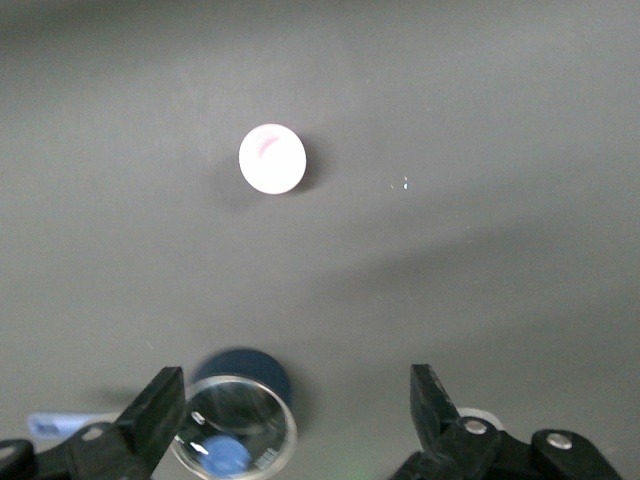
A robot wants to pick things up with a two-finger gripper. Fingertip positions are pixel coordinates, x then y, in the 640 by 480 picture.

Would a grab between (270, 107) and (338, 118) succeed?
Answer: No

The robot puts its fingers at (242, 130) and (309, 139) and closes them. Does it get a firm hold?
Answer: Yes

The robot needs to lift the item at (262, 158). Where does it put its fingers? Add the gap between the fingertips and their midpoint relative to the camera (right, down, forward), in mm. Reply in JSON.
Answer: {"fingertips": [[277, 195], [285, 122]], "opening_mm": 89, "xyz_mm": [-51, -104, 477]}

